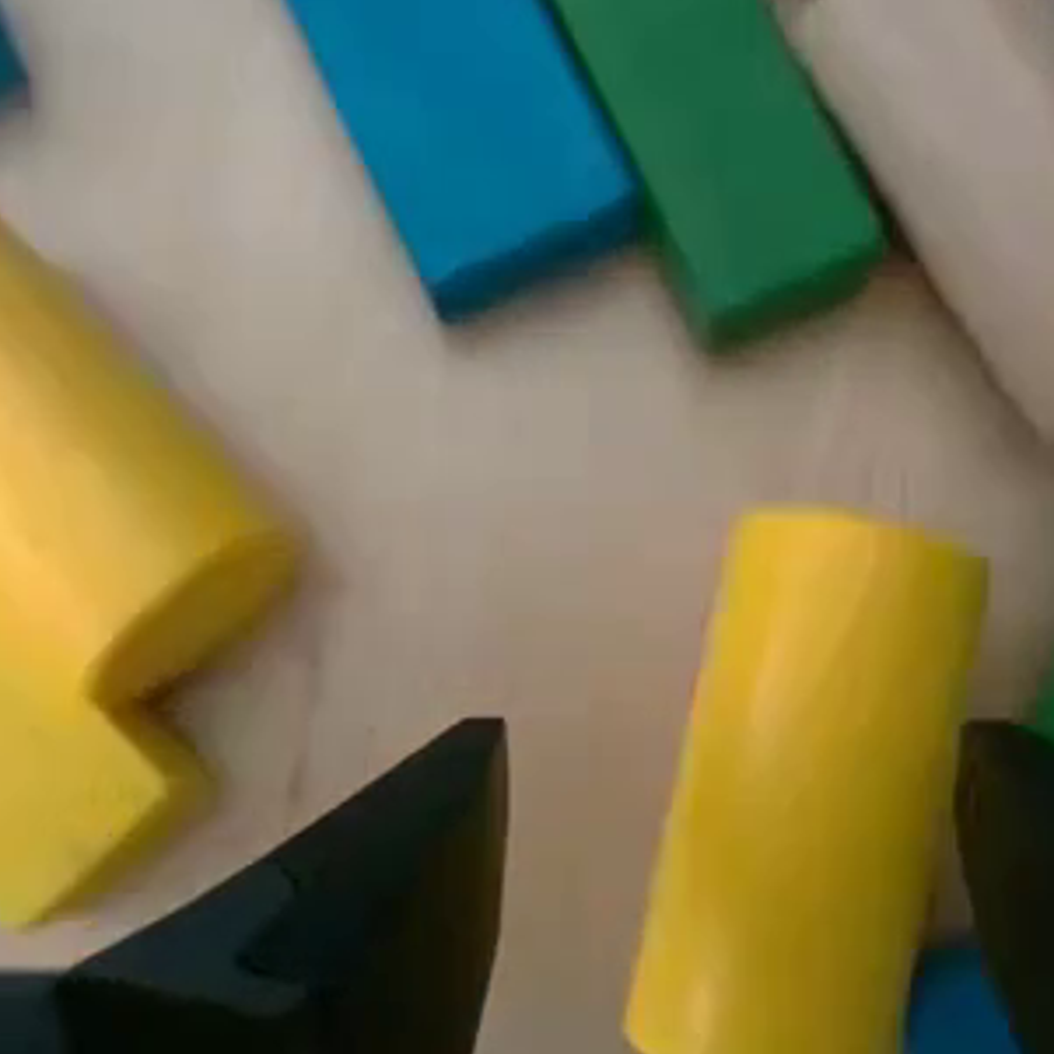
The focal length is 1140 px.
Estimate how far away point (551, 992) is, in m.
0.141
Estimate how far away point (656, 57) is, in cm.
13.9
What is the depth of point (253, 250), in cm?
15.1
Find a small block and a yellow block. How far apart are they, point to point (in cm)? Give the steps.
Small block: at (491, 152), depth: about 13.8 cm
Yellow block: at (810, 831), depth: about 11.5 cm
Difference in the image plane: about 8.5 cm
Depth difference = 13.8 - 11.5 = 2.3 cm
Total distance = sqrt(difference in the image plane^2 + depth difference^2) = sqrt(8.5^2 + 2.3^2) = 8.8 cm
